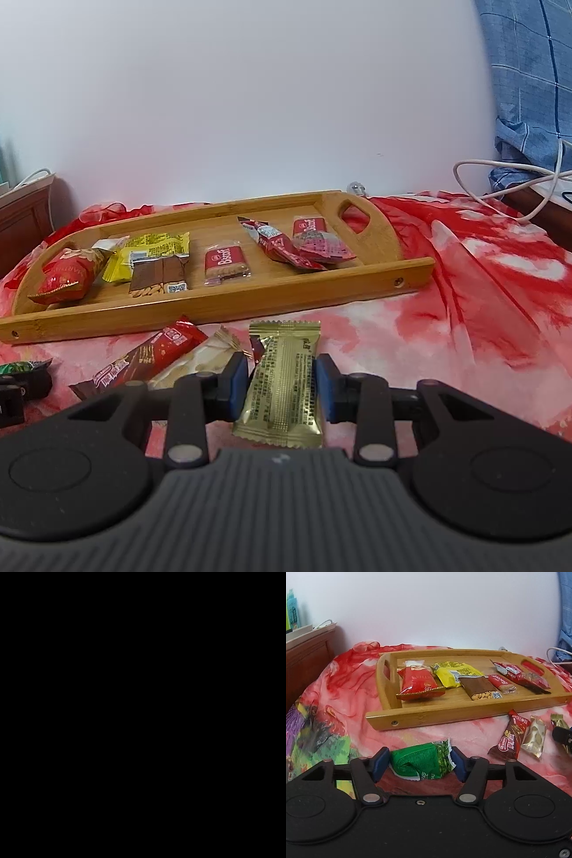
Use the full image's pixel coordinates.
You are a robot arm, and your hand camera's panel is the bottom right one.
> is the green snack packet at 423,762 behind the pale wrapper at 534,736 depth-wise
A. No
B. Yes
A
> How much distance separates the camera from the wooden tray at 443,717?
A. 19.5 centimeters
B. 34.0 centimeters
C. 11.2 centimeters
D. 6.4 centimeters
A
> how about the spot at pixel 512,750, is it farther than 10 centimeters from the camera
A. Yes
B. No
A
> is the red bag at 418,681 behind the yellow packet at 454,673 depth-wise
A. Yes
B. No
B
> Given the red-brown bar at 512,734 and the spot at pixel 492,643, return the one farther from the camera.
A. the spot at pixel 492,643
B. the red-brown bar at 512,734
A
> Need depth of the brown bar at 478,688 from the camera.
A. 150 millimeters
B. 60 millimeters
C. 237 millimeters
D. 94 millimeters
C
